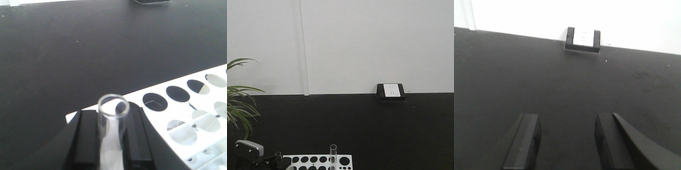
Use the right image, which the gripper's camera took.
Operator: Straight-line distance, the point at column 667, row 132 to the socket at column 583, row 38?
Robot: 48.2 centimetres
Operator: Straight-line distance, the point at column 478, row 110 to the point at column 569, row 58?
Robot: 38.4 centimetres
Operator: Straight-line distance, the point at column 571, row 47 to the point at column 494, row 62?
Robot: 31.4 centimetres
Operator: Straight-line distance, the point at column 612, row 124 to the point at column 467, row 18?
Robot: 90.0 centimetres
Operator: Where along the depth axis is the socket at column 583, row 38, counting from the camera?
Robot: 75.8 centimetres
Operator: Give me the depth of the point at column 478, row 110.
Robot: 42.5 centimetres
